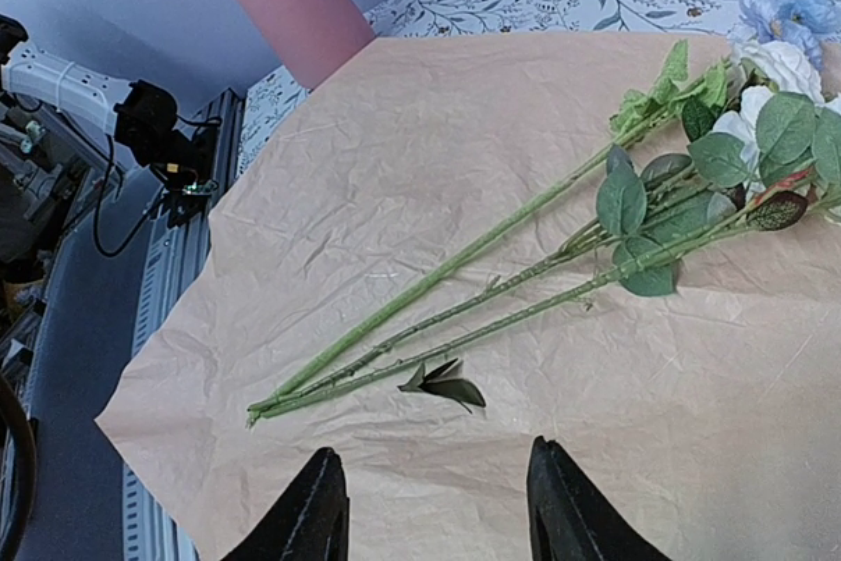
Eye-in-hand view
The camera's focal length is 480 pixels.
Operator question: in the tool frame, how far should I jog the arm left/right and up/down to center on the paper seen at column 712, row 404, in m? 0.14 to the right and 0.08 down
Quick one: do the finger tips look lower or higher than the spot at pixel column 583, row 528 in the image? higher
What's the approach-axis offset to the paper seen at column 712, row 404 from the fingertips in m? 0.08
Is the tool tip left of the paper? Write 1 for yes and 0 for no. 1
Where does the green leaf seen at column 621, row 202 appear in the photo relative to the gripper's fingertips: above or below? above
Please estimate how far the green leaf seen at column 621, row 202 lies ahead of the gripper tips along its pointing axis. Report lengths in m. 0.18
